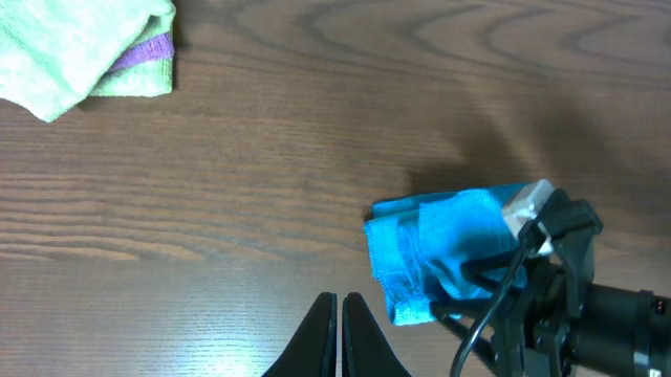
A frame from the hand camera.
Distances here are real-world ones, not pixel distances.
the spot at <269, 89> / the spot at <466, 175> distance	0.23 m
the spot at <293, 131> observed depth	0.35 m
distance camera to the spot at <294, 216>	0.34 m
